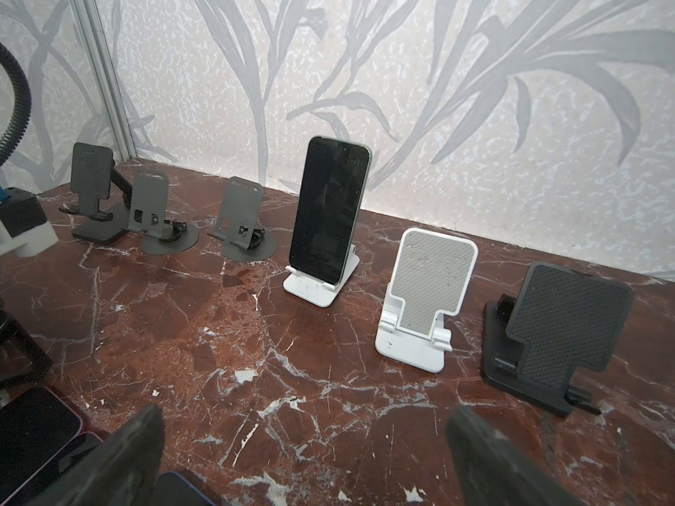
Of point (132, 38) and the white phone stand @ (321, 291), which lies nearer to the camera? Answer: The white phone stand @ (321, 291)
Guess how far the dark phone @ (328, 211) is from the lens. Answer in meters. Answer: 0.316 m
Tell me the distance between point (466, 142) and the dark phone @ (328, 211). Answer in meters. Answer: 0.306 m
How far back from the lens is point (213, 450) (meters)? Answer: 0.208 m
